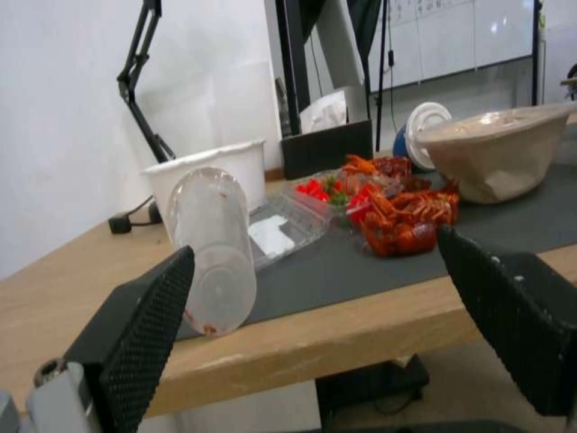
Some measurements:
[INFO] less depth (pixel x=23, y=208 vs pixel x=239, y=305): pixel x=239, y=305
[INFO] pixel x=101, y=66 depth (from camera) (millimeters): 756
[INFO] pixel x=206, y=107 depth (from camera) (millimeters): 793
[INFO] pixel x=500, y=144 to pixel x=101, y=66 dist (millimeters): 883
